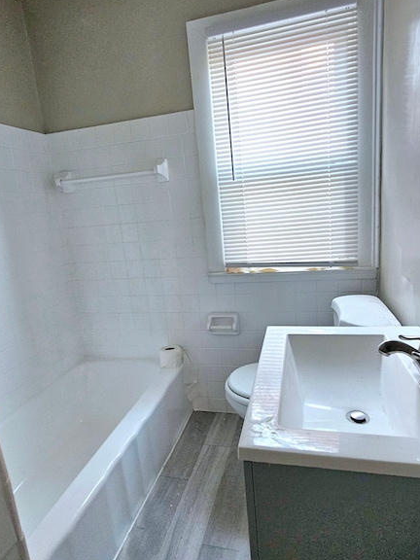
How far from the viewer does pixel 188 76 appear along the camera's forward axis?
181 cm

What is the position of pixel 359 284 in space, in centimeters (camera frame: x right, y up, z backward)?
(78, -2, -179)

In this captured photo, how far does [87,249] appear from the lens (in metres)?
2.17

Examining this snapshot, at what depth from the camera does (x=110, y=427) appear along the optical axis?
2.06 metres

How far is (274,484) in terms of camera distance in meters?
0.68

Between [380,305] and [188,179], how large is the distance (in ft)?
3.89

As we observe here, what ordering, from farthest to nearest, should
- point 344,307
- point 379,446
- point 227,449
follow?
1. point 227,449
2. point 344,307
3. point 379,446

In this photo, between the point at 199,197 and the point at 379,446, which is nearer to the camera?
the point at 379,446

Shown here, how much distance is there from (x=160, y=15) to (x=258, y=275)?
1474 millimetres

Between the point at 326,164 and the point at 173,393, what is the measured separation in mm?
1495

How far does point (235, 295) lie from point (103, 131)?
1.22 meters

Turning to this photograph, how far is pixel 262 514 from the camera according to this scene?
0.71 m

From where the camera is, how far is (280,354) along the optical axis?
1024 mm

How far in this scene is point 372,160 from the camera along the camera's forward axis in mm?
1640

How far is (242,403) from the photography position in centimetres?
161

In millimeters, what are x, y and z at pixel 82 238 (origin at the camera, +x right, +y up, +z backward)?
(-814, 263, -2162)

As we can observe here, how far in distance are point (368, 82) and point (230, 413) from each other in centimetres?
195

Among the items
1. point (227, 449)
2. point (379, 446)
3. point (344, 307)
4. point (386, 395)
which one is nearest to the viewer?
point (379, 446)

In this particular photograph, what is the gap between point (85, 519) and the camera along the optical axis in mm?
1198

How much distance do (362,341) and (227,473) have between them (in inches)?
41.1

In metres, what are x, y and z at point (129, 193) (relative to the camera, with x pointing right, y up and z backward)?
(-0.48, 0.51, -2.02)

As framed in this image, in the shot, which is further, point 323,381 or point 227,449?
point 227,449

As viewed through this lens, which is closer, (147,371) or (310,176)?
(310,176)
